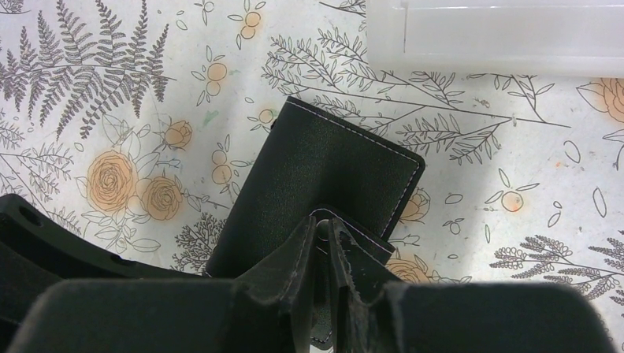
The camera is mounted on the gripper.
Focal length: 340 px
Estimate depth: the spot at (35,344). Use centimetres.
3.1 centimetres
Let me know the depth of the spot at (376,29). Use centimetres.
13.4 centimetres
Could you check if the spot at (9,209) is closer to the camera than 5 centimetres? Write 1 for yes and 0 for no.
0
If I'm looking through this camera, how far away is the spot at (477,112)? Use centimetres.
16.0 centimetres
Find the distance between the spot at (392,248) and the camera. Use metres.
0.154 metres
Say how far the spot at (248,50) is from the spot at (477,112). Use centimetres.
12.8 centimetres
